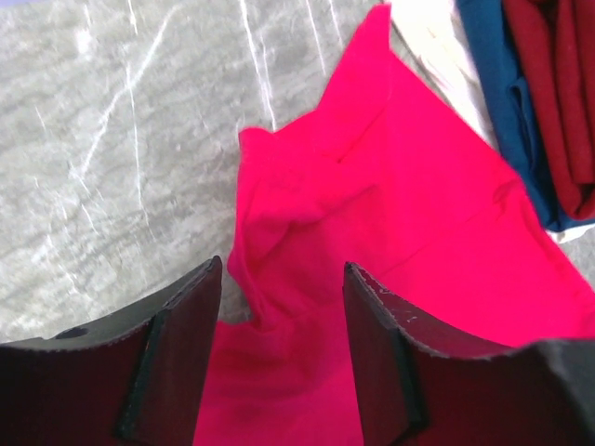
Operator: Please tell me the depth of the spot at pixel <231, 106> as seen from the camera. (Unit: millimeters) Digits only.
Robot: 203
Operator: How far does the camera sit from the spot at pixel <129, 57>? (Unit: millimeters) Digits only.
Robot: 193
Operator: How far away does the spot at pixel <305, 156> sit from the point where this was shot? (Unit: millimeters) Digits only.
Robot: 187
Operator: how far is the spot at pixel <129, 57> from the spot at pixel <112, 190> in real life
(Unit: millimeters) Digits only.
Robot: 76
